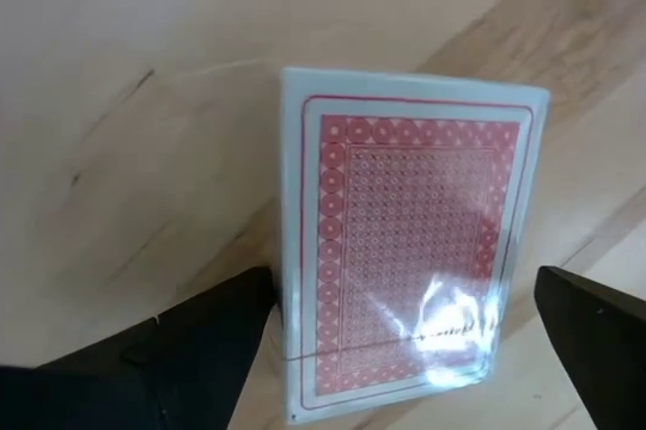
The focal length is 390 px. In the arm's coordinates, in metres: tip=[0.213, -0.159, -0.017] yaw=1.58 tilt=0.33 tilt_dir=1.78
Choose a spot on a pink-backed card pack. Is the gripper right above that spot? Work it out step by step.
Pink-backed card pack: pixel (406, 227)
Spot straight below the gripper: (405, 285)
Offset right in the picture ≈ -0.002 m
Offset up in the picture ≈ 0.019 m
Picture right, in the arm's axes = (cos(yaw), sin(yaw)) = (cos(1.58), sin(1.58)) = (-0.009, 1.000)
Picture up, in the arm's axes = (-sin(yaw), cos(yaw)) = (-1.000, -0.009)
Move = offset right * picture right + offset up * picture up = -0.002 * (-0.009, 1.000) + 0.019 * (-1.000, -0.009) = (-0.019, -0.002) m
Goal = tip + move = (0.213, -0.159) + (-0.019, -0.002) = (0.194, -0.161) m
Length of the move = sqrt((-0.019)^2 + (-0.002)^2) = 0.019 m
Lined up (within 0.02 m)? 0.019 < 0.02, so yes
